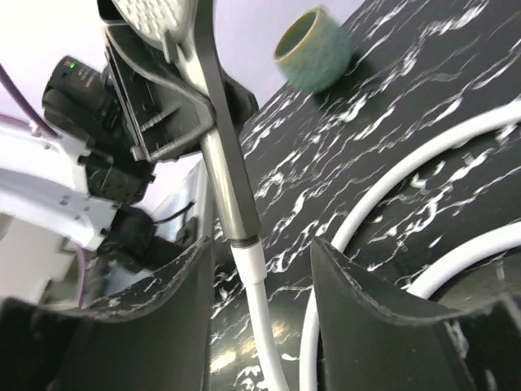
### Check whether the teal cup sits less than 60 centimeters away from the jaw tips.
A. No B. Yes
B

